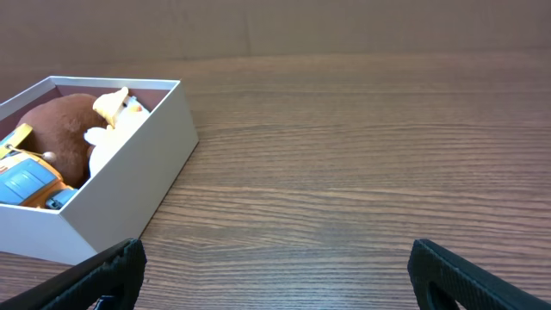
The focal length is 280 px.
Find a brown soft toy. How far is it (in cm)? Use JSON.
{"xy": [60, 120], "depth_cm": 30.5}
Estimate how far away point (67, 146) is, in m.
0.300
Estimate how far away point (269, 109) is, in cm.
43.8
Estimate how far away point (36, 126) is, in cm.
29.3
